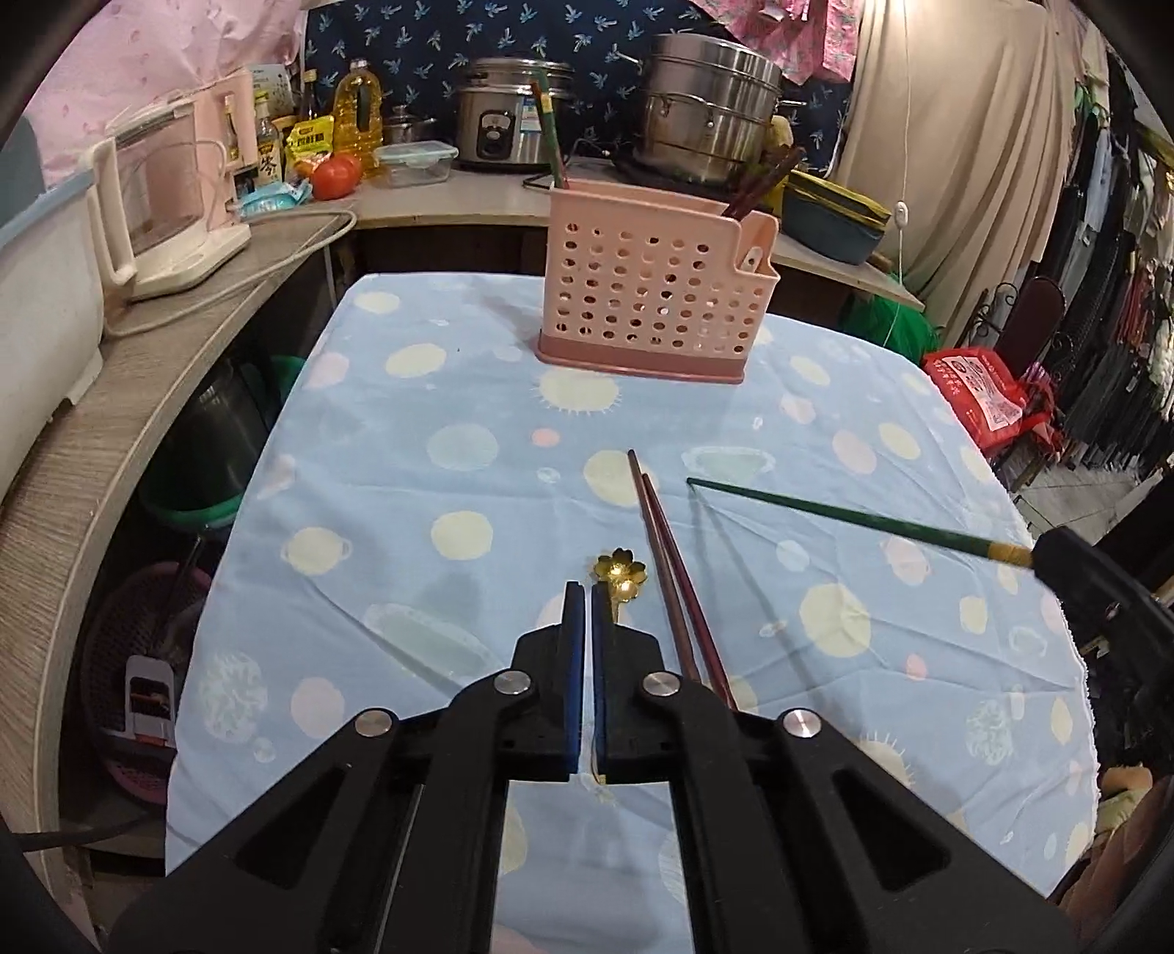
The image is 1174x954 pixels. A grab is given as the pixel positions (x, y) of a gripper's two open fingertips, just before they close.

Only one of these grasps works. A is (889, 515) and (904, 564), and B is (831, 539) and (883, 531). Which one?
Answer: A

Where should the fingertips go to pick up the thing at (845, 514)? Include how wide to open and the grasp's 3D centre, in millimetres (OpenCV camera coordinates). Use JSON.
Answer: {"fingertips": [[850, 504], [867, 568]], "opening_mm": 56, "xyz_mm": [189, 42, 273]}

